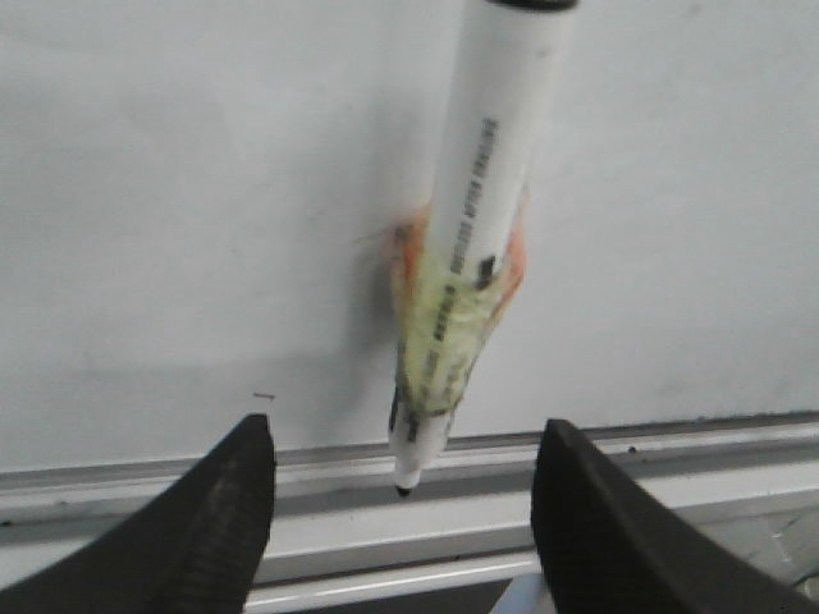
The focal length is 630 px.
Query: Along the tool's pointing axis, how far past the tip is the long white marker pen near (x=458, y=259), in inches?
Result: 0.3 in
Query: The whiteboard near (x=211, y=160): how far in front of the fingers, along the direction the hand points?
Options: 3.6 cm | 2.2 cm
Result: 2.2 cm
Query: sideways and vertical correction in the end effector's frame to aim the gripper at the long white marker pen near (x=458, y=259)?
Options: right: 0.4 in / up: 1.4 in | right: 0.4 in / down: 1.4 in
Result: right: 0.4 in / up: 1.4 in
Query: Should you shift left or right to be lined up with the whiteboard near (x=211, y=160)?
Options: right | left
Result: left
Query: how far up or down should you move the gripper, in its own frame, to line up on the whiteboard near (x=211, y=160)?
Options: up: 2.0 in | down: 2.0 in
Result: up: 2.0 in
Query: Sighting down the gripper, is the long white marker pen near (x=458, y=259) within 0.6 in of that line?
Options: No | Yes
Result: No
